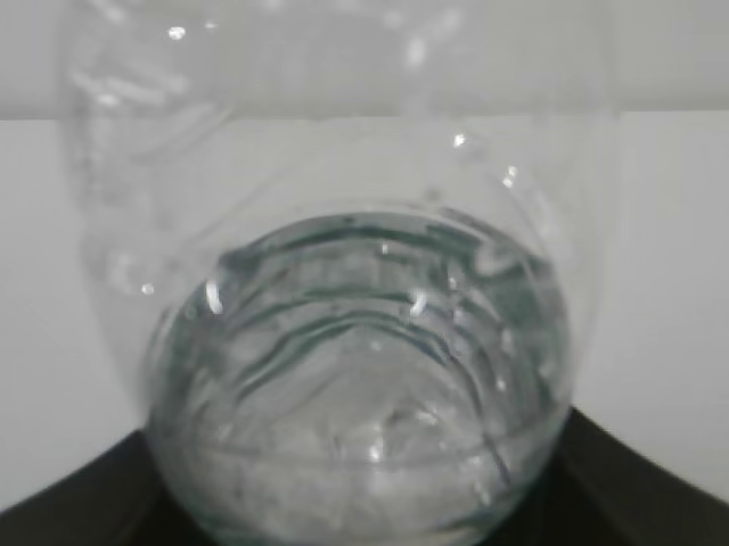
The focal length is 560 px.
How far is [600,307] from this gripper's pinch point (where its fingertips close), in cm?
10.9

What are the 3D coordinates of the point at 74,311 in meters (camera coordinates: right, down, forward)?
(-0.122, 0.025, 0.235)

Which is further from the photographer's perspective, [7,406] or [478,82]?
[478,82]

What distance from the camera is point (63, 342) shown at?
219 mm

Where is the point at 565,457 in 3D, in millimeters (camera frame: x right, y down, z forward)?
(27, 28, 77)

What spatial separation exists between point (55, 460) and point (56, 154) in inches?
10.77

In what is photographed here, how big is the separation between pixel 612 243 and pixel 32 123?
431 mm

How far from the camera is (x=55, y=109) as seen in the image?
0.459m

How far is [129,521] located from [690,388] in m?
0.155

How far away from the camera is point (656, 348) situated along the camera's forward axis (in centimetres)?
17.6

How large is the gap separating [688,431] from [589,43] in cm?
25.0

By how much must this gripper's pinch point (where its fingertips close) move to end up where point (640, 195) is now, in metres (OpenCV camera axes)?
(0.121, -0.051, 0.126)

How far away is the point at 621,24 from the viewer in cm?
31.5

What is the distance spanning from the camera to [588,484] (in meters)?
0.071

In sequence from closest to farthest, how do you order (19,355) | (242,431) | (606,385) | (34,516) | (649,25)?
(34,516), (242,431), (606,385), (19,355), (649,25)

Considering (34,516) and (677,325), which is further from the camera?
(677,325)

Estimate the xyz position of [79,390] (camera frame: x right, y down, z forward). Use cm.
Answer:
(-10.1, 4.8, 19.7)

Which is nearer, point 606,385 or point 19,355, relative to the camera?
point 606,385

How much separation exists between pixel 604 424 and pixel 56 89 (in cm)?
45.0

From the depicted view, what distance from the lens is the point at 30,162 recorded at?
37.8cm

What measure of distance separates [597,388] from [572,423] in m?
0.089

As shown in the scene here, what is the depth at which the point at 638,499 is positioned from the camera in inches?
2.64

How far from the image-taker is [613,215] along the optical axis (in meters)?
0.237

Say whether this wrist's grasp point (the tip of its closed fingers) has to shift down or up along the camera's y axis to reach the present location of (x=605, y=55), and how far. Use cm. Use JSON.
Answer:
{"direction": "up", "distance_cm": 14.1}

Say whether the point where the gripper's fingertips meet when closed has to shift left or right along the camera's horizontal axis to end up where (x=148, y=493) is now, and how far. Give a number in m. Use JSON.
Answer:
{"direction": "left", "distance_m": 0.026}

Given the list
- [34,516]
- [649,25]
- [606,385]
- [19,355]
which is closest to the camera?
[34,516]

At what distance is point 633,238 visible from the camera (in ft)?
0.729
